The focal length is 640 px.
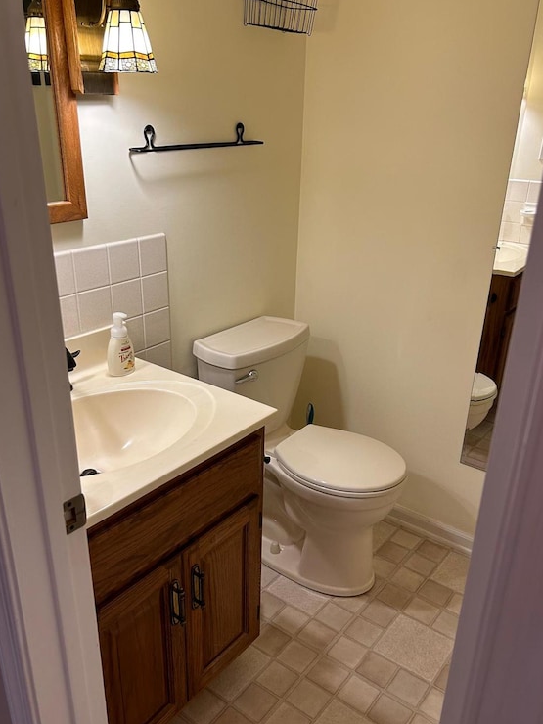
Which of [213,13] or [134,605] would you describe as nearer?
[134,605]

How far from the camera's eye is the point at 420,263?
7.16 ft

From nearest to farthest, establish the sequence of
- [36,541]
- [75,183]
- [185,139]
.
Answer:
[36,541] < [75,183] < [185,139]

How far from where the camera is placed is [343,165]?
7.42ft

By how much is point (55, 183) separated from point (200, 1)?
69cm

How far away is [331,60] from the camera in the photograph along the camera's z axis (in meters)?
2.18

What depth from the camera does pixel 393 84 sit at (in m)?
2.08

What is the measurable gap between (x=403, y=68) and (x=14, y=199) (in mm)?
1638

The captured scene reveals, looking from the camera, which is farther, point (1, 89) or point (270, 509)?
point (270, 509)

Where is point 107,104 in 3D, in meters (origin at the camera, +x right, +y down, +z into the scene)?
(-0.42, -0.65, 1.63)

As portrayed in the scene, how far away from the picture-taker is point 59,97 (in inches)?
59.1

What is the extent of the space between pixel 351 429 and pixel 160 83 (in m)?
1.45

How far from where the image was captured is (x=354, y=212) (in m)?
2.29

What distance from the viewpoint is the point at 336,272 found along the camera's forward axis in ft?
7.87

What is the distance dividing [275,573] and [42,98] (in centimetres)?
164

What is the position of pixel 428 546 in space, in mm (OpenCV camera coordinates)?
(597, 704, 2404)

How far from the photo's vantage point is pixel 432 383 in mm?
2265

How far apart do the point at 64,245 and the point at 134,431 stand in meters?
0.51

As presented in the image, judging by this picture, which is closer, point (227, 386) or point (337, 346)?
point (227, 386)

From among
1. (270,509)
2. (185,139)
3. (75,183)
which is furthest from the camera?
(270,509)

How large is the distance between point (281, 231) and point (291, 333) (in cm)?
42

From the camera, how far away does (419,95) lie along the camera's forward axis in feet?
6.69

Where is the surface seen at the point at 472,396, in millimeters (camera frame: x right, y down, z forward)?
(690, 120, 2178)
